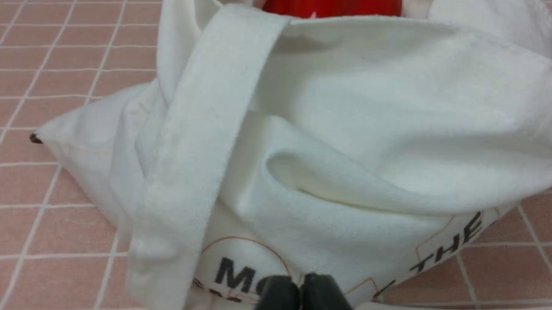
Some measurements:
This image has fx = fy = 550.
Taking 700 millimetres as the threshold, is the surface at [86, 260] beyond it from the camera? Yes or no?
No.

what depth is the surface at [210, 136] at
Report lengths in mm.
161 millimetres.

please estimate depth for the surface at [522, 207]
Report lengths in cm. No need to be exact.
33 centimetres.

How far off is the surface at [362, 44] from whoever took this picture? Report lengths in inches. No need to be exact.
7 inches.

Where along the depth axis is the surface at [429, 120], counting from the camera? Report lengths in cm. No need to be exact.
17 centimetres.

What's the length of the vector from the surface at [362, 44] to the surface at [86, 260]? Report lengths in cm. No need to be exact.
19 centimetres.

